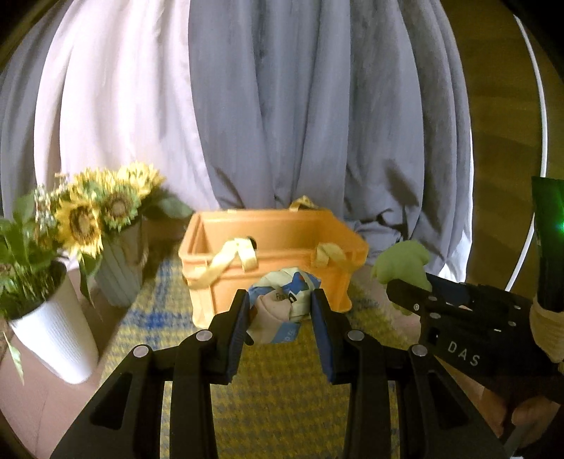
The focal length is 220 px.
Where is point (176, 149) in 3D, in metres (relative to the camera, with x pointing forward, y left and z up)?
(0.408, 0.226, 0.197)

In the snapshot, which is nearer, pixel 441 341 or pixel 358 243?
pixel 441 341

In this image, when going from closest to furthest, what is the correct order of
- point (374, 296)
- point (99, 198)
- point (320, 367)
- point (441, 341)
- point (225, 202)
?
point (441, 341) → point (99, 198) → point (320, 367) → point (374, 296) → point (225, 202)

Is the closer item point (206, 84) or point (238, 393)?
point (238, 393)

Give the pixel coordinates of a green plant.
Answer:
[53, 328]

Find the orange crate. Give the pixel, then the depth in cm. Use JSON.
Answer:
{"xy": [271, 261], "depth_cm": 30.0}

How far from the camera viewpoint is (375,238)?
1.781ft

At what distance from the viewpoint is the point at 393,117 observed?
1.224ft

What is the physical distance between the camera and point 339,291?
35.9 centimetres

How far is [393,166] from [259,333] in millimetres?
478

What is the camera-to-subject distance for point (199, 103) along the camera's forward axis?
387mm

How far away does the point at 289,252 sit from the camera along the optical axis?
0.29m

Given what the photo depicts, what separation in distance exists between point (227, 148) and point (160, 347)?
15.36 inches

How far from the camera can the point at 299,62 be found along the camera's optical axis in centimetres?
35.3

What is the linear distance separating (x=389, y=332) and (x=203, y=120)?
1.867 ft

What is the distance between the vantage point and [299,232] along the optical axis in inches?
18.84

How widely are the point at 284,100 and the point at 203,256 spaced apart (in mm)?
340

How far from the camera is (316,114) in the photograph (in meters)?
0.39

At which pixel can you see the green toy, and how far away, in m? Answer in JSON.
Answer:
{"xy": [404, 263], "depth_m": 0.156}

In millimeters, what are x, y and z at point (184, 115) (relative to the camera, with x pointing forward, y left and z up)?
(409, 219, 287)
